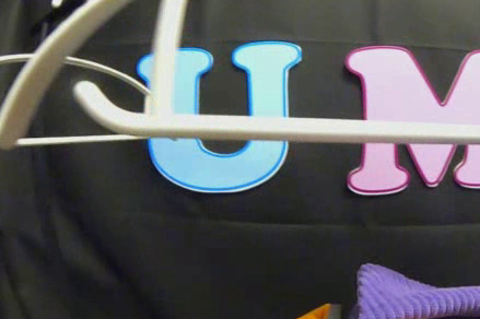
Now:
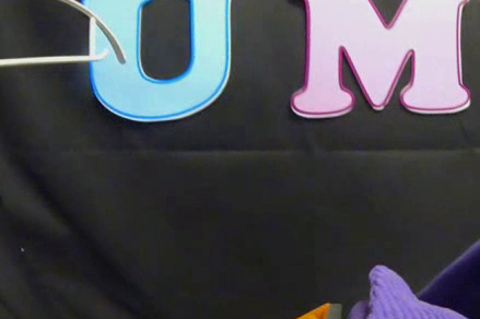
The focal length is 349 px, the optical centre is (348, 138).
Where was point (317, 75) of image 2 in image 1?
[373, 154]
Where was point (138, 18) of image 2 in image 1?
[195, 88]
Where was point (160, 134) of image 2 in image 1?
[219, 205]
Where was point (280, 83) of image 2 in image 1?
[337, 161]
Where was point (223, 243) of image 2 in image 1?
[276, 307]
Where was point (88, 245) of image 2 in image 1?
[138, 298]
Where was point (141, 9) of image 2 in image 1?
[198, 80]
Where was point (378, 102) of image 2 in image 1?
[433, 179]
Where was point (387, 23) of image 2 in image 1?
[441, 100]
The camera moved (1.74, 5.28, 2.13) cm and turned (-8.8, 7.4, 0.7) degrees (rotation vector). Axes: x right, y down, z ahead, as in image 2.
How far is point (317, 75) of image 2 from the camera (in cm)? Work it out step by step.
In image 1: (373, 154)
Lens distortion: too large to triangulate
Depth ≈ 51.9 cm
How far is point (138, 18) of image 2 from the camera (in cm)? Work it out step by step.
In image 1: (195, 88)
Lens distortion: too large to triangulate
Depth ≈ 49.3 cm
